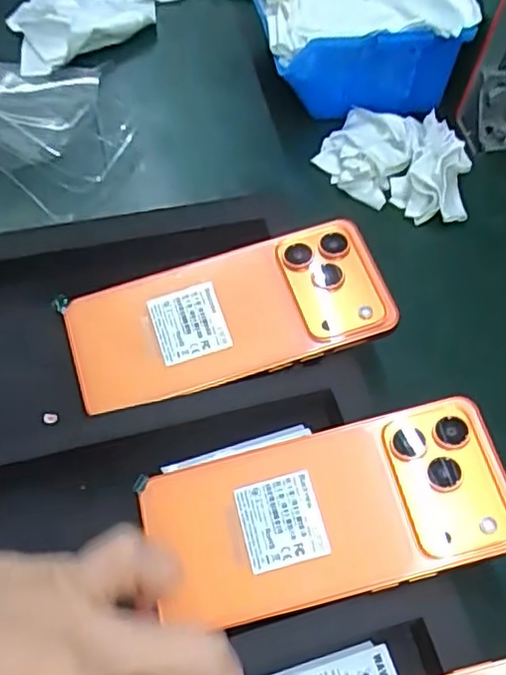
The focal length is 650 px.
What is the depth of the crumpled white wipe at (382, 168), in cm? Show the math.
Opposite edges: (312, 163), (471, 163)
True span across the line of sight ≈ 10.8 cm
Span in the image = 471 − 312 = 159 px
Distance = focal length × true span / span in the image = 650 × 10.8 / 159 = 44.2 cm
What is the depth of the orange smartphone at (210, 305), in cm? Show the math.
Opposite edges: (72, 362), (379, 269)
True span across the line of sight ≈ 16.4 cm
Span in the image = √((379 − 72)² + (362 − 269)²) = 321 px
Distance = focal length × true span / span in the image = 650 × 16.4 / 321 = 33.2 cm
